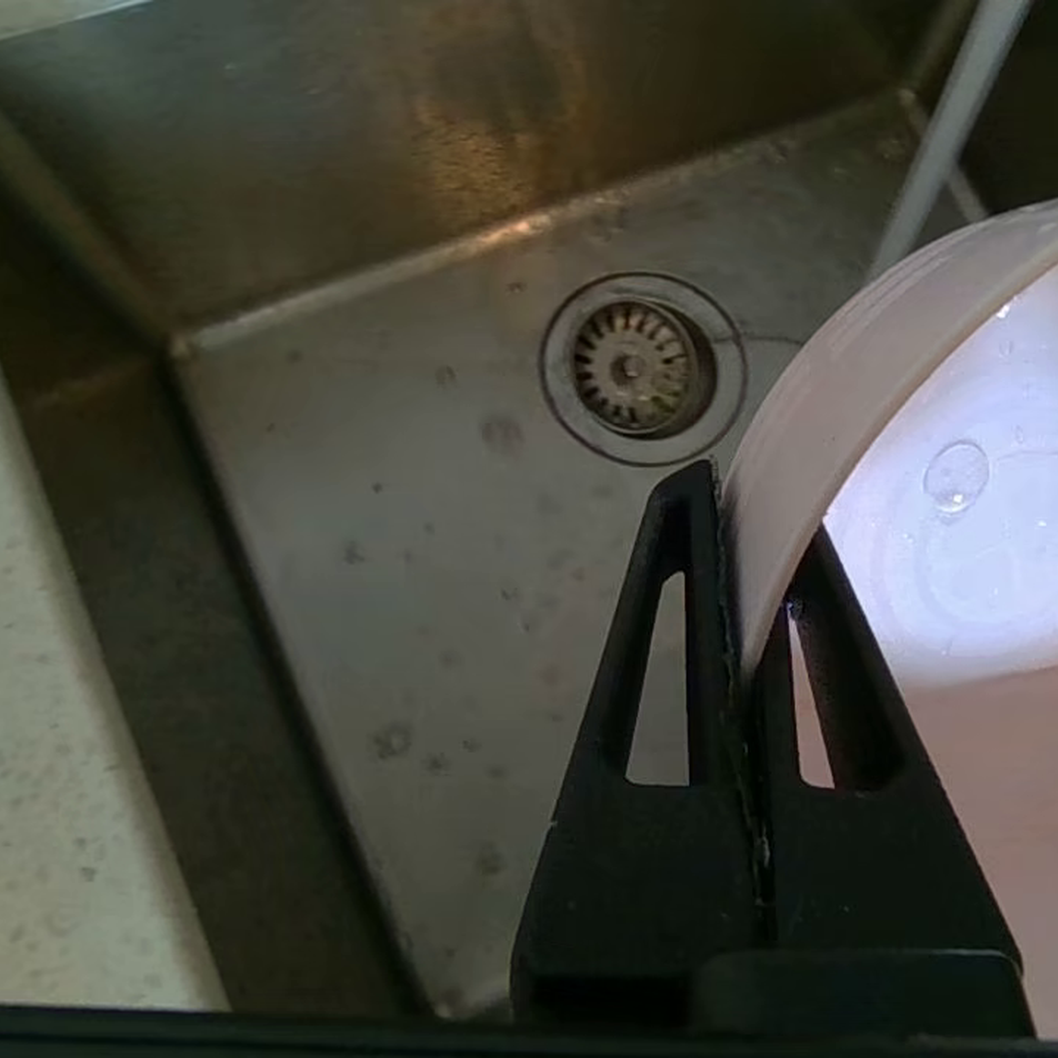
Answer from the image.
Width of the drain at (639, 362) please.
Answer: 11.3 centimetres.
How far off is the drain at (639, 362) from whoever took this picture?
Answer: 53.3 centimetres.
